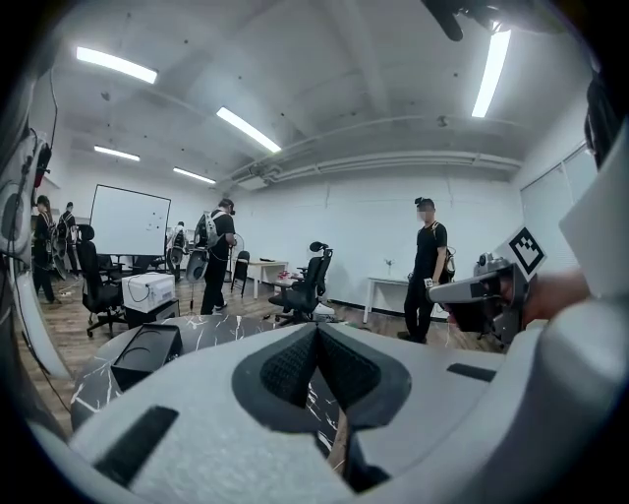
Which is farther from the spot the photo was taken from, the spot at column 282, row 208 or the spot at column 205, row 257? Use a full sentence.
Of the two, the spot at column 282, row 208 and the spot at column 205, row 257, the farther is the spot at column 282, row 208.
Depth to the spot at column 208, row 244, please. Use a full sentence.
From where the picture was taken, the spot at column 208, row 244 is about 5.5 feet away.
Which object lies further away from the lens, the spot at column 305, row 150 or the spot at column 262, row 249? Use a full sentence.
Comparing how far the spot at column 305, row 150 and the spot at column 262, row 249 are from the camera, the farther is the spot at column 262, row 249.
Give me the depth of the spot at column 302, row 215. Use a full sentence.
The spot at column 302, row 215 appears at a camera distance of 11.8 feet.
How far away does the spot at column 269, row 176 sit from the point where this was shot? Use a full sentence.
Relative to the camera, the spot at column 269, row 176 sits at a depth of 11.6 feet.
